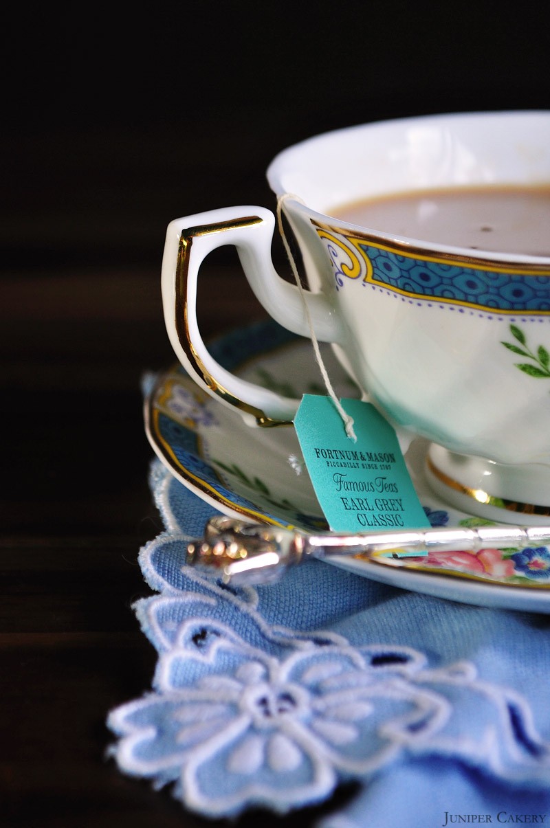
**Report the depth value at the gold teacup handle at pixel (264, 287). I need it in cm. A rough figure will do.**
26 centimetres.

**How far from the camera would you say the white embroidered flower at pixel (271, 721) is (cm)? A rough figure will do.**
21 centimetres.

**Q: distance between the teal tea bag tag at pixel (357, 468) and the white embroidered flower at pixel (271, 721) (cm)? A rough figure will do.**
6 centimetres.

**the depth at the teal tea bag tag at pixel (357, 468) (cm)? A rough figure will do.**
26 centimetres.

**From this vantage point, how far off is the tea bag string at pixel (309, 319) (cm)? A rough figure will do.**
26 centimetres.

